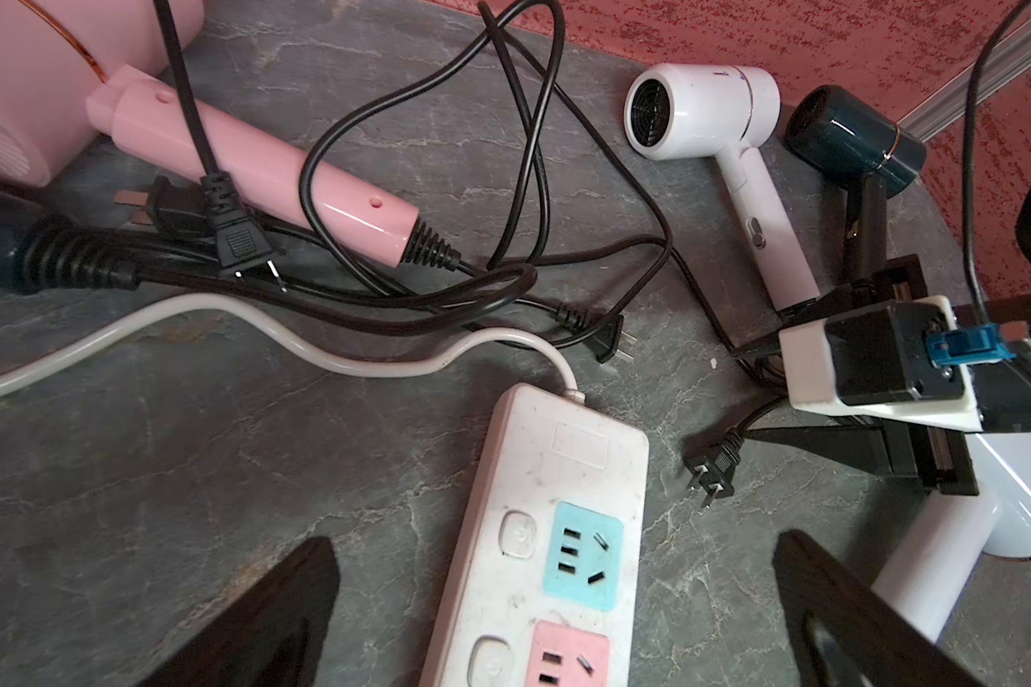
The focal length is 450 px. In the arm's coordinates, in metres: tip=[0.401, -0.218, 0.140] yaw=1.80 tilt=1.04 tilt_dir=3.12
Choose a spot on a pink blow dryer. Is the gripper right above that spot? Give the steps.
Pink blow dryer: at (23, 42)
Spot straight below the gripper: (445, 565)
Gap right in the picture ≈ -0.181 m
Gap up in the picture ≈ 0.154 m
Picture right, in the arm's axes = (cos(yaw), sin(yaw)) = (cos(1.80), sin(1.80)) = (-0.227, 0.974)
Picture up, in the arm's axes = (-sin(yaw), cos(yaw)) = (-0.974, -0.227)
Move = gap right * picture right + gap up * picture up = -0.181 * (-0.227, 0.974) + 0.154 * (-0.974, -0.227) = (-0.109, -0.211) m
Target = tip + move = (0.401, -0.218) + (-0.109, -0.211) = (0.292, -0.429) m
Distance to move = sqrt((-0.109)^2 + (-0.211)^2) = 0.237 m
Lined up (within 0.02 m)? 0.237 >= 0.02, so no
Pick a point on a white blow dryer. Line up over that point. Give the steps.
White blow dryer: at (700, 107)
Spot straight below the gripper: (445, 565)
Gap right in the picture ≈ 0.142 m
Gap up in the picture ≈ 0.276 m
Picture right, in the arm's axes = (cos(yaw), sin(yaw)) = (cos(1.80), sin(1.80)) = (-0.227, 0.974)
Picture up, in the arm's axes = (-sin(yaw), cos(yaw)) = (-0.974, -0.227)
Move = gap right * picture right + gap up * picture up = 0.142 * (-0.227, 0.974) + 0.276 * (-0.974, -0.227) = (-0.301, 0.076) m
Target = tip + move = (0.401, -0.218) + (-0.301, 0.076) = (0.100, -0.142) m
Distance to move = sqrt((-0.301)^2 + 0.076^2) = 0.310 m
Already lined up (within 0.02 m)? 0.310 >= 0.02, so no
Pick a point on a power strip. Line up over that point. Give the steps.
Power strip: at (585, 430)
Spot straight below the gripper: (445, 565)
Gap right in the picture ≈ 0.058 m
Gap up in the picture ≈ 0.054 m
Picture right, in the arm's axes = (cos(yaw), sin(yaw)) = (cos(1.80), sin(1.80)) = (-0.227, 0.974)
Picture up, in the arm's axes = (-sin(yaw), cos(yaw)) = (-0.974, -0.227)
Move = gap right * picture right + gap up * picture up = 0.058 * (-0.227, 0.974) + 0.054 * (-0.974, -0.227) = (-0.066, 0.044) m
Target = tip + move = (0.401, -0.218) + (-0.066, 0.044) = (0.335, -0.174) m
Distance to move = sqrt((-0.066)^2 + 0.044^2) = 0.079 m
Already lined up (within 0.02 m)? 0.079 >= 0.02, so no
